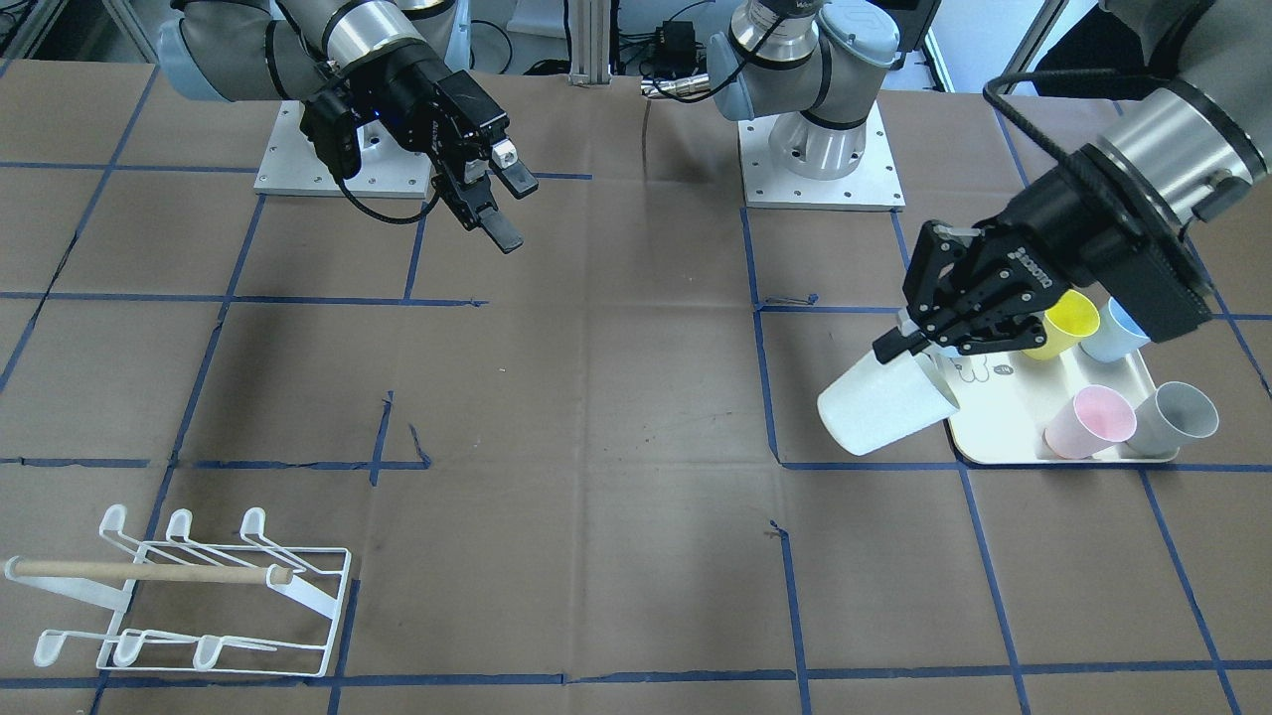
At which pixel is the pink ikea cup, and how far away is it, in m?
(1097, 418), 0.874 m
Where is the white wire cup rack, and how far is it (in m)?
(293, 627), 0.745 m
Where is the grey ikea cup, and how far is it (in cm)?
(1177, 415), 88.1 cm
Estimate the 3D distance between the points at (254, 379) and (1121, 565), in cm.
109.6
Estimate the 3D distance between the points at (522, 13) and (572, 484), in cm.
202.9
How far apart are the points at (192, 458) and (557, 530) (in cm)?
45.1
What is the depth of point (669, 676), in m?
0.74
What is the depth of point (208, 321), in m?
0.93
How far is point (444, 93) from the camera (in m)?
0.53
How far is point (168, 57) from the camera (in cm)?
65.6
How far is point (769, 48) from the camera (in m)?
0.88
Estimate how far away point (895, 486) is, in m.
0.86
